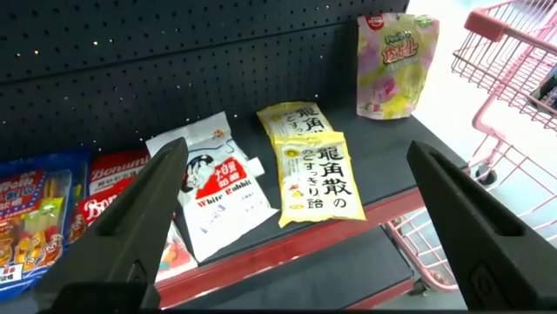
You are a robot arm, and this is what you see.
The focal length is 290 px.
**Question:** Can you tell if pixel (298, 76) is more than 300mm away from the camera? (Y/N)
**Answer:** Y

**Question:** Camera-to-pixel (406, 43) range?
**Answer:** about 552mm

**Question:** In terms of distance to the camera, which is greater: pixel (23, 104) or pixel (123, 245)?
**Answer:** pixel (23, 104)

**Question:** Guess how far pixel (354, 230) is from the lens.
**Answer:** about 469mm

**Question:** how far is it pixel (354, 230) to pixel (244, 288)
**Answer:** about 418mm

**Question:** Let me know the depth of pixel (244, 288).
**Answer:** about 754mm

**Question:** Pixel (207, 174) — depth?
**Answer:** about 452mm

